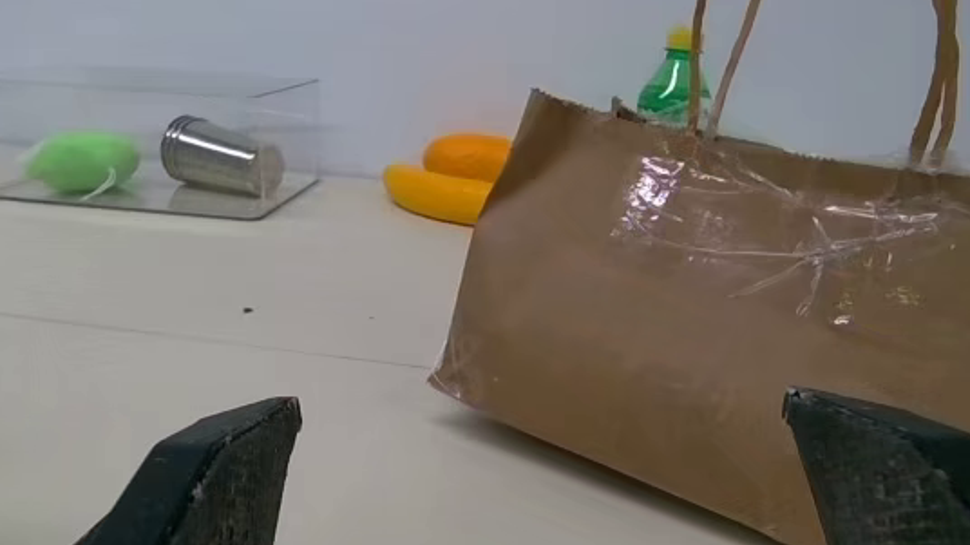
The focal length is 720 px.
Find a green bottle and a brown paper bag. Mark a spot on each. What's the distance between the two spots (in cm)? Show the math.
Green bottle: pixel (665, 98), depth: about 52.3 cm
Brown paper bag: pixel (661, 279), depth: about 26.7 cm
Gap in the image plane: about 17.5 cm
Depth gap = 52.3 - 26.7 = 25.6 cm
Distance = sqrt(gap in the image plane^2 + depth gap^2) = sqrt(17.5^2 + 25.6^2) = 31.0 cm
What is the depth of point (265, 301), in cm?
42.0
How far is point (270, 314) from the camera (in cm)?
40.3
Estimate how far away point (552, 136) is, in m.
0.288
